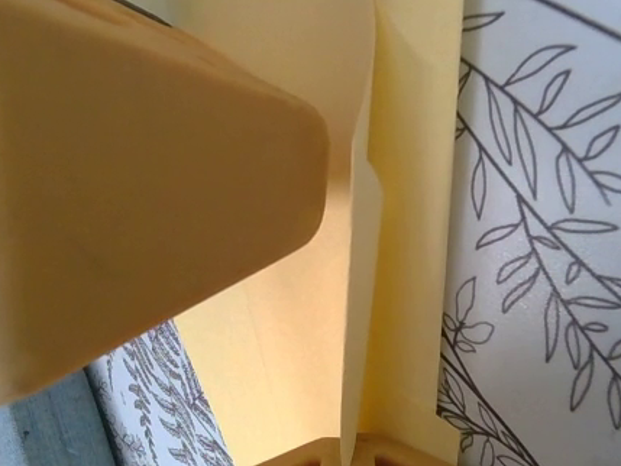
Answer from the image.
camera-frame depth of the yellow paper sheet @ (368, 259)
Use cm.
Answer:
8 centimetres, roughly.
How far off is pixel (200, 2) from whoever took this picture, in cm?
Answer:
Depth: 11 centimetres.
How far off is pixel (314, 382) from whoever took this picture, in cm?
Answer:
Somewhere near 10 centimetres.
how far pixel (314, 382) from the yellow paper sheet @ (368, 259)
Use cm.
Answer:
3 centimetres or so.
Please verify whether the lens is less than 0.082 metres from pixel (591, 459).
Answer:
Yes.
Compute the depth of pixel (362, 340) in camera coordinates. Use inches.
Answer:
3 inches, roughly.
